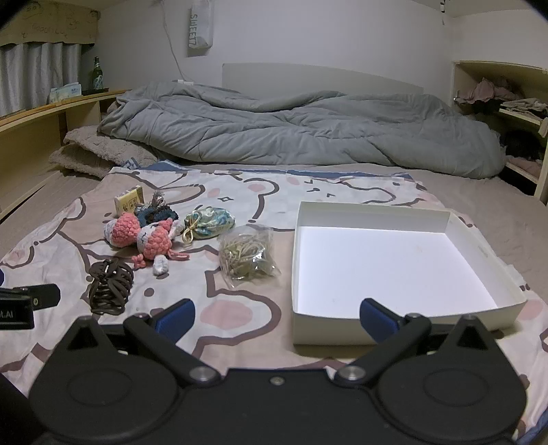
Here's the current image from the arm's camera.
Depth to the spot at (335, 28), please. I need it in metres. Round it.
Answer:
approx. 1.00m
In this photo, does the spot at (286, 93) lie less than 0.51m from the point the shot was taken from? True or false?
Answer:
false
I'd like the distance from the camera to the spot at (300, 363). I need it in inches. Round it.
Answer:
approx. 9in
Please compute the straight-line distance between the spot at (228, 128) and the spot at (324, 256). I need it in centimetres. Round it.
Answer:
approx. 67cm
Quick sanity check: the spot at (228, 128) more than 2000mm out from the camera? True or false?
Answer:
false
